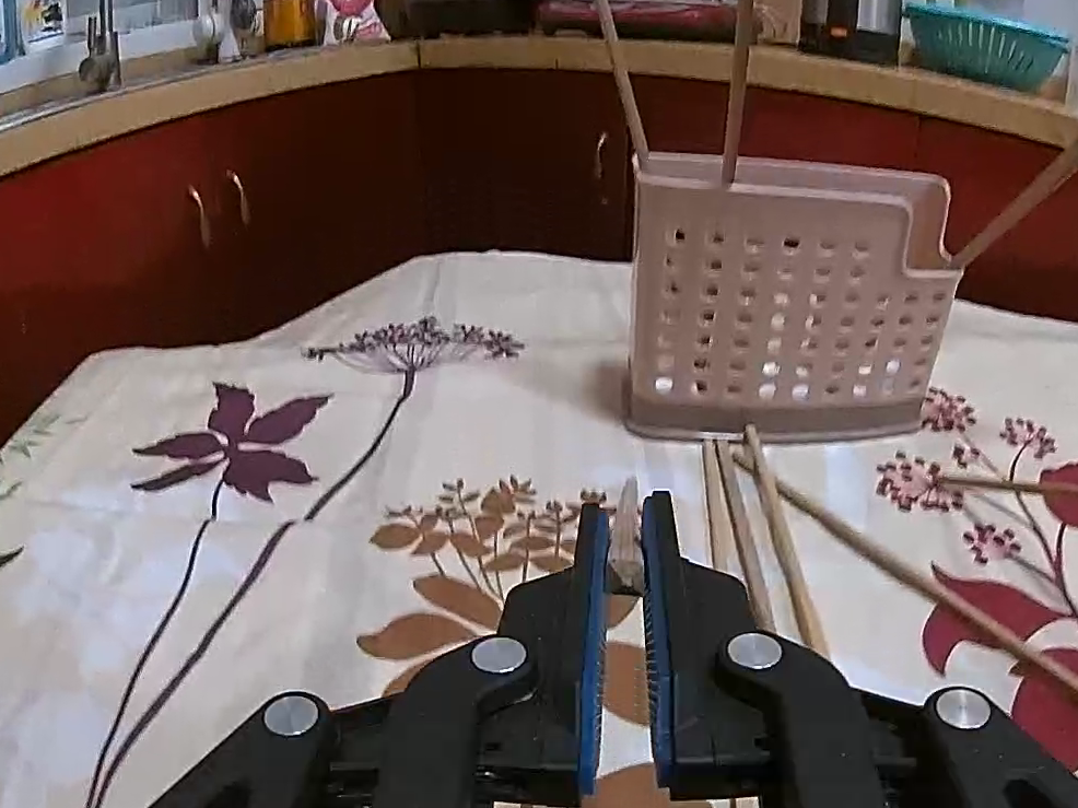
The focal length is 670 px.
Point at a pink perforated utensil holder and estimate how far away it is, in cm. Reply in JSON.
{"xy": [795, 294], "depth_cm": 33.1}
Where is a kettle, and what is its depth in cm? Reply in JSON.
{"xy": [850, 12], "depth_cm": 77.1}
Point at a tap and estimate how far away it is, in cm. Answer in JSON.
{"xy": [97, 72], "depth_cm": 75.6}
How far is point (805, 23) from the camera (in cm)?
83.7
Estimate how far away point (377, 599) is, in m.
0.259
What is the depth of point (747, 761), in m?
0.066
